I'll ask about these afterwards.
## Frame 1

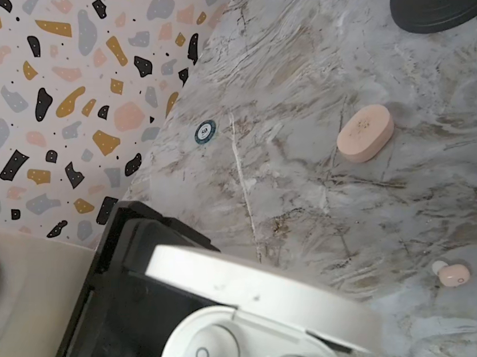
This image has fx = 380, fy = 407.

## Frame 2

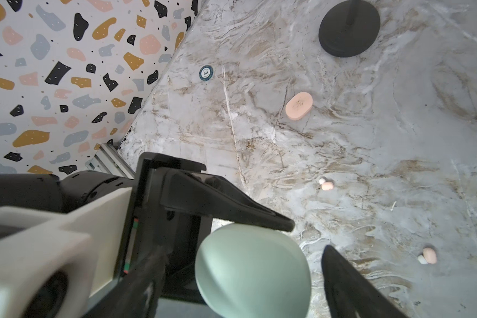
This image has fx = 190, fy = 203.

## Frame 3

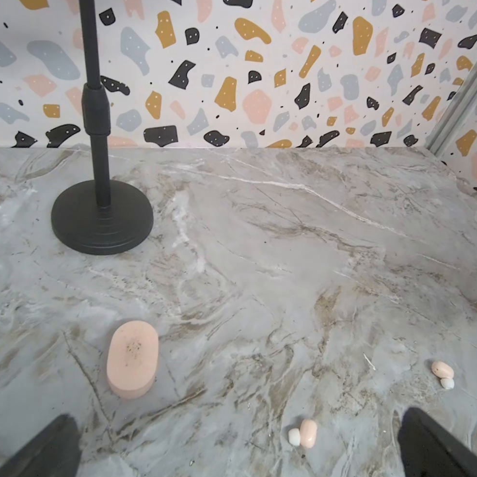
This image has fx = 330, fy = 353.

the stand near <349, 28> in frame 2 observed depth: 38.4 centimeters
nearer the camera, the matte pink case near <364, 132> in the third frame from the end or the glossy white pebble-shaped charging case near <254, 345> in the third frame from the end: The glossy white pebble-shaped charging case
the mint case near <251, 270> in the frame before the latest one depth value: 9.3 centimeters
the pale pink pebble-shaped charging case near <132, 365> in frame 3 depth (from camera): 26.6 centimeters
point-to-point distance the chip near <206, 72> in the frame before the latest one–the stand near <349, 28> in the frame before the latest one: 34.1 centimeters
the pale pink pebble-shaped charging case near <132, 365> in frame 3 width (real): 4.1 centimeters
